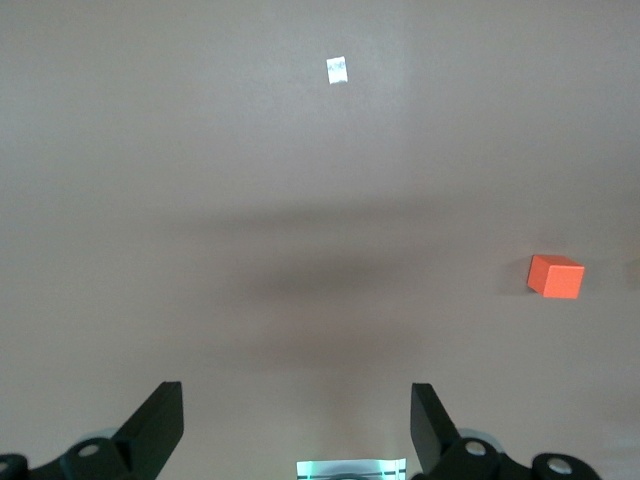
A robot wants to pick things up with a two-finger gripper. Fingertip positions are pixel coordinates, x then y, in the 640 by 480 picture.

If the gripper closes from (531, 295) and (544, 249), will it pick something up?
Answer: Yes

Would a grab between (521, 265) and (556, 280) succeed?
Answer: No

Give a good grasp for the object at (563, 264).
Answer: [[540, 301], [558, 244]]

